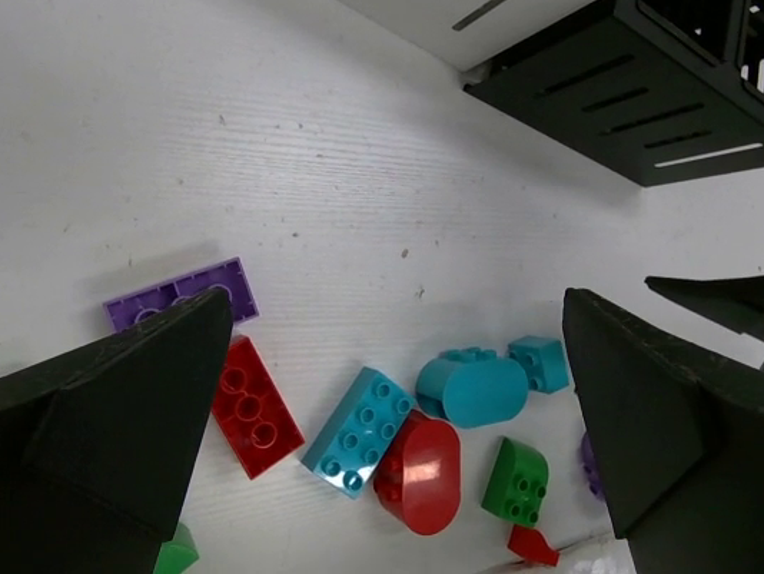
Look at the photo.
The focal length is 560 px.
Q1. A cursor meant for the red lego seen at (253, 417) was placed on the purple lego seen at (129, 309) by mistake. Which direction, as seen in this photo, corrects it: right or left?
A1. Right

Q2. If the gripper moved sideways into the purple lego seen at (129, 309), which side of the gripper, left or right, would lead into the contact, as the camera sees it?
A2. Left

